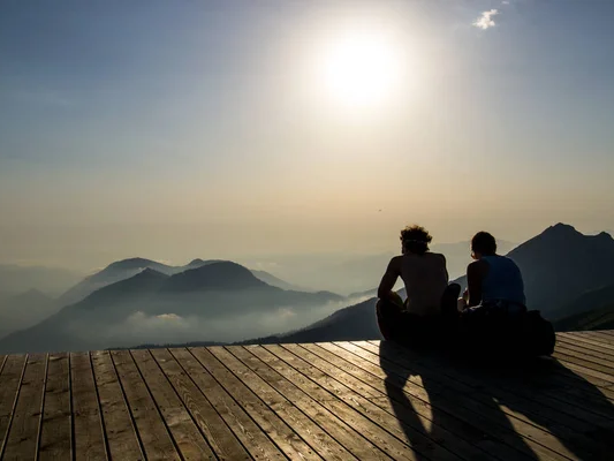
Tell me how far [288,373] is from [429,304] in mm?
2345

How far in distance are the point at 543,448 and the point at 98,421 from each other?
3.85 metres

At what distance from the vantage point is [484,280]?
6.90m

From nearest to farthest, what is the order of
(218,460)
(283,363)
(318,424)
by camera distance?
(218,460) < (318,424) < (283,363)

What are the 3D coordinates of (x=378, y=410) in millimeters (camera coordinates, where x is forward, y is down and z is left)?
(5137, 1749, -693)

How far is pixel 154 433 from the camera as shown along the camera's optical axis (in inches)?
179

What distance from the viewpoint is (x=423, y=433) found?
178 inches

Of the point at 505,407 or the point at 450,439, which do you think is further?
the point at 505,407

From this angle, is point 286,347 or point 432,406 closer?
point 432,406

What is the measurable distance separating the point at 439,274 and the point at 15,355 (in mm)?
6104

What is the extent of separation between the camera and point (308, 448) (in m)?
4.21

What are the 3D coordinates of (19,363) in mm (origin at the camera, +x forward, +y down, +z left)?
(7157, 1780, 3841)

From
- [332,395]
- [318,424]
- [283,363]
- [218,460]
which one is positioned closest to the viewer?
[218,460]

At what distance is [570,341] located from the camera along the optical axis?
28.4 feet

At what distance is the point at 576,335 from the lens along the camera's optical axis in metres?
9.15

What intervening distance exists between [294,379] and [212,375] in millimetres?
1038

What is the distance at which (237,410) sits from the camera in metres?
5.19

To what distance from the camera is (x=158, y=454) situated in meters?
4.12

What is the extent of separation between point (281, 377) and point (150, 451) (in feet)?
8.17

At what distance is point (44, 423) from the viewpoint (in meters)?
4.84

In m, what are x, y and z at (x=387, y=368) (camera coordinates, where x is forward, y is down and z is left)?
(6.84, 1.78, -1.04)

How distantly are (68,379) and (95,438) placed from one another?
2149 millimetres

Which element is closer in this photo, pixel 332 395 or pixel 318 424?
pixel 318 424
